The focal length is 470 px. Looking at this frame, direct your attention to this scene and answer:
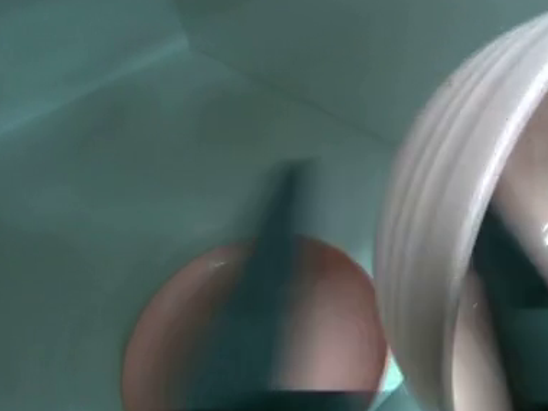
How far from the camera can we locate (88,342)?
1.186 feet

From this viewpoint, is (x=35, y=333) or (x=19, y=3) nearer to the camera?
(x=35, y=333)

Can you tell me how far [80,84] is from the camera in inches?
24.69

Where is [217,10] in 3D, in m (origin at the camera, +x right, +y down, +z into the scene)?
(-0.068, -0.240, 0.596)

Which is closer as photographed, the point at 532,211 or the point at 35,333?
the point at 532,211

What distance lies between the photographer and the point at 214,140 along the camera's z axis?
535 millimetres

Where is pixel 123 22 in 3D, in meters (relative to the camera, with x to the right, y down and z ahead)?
(-0.187, -0.232, 0.630)

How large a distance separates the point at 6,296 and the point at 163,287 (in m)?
0.137

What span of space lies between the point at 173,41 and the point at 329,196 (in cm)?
38.5

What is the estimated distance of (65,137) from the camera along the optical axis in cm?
57.8

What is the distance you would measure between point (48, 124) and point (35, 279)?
0.836ft

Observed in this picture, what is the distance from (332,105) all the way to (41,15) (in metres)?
0.341

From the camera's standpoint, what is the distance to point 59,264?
42.6cm

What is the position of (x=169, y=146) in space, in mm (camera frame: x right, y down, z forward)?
(-111, -64, 537)

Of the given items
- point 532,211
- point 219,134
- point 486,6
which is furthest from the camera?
point 219,134

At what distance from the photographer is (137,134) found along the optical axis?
0.562m

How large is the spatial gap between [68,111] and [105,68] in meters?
0.074

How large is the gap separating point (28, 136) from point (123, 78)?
0.139 metres

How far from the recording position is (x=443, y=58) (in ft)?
1.217

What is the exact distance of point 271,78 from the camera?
58.3cm

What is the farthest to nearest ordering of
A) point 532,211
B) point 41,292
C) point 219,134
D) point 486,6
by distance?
1. point 219,134
2. point 41,292
3. point 486,6
4. point 532,211

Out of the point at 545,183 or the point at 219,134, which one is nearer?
the point at 545,183

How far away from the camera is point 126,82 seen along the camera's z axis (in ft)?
2.166
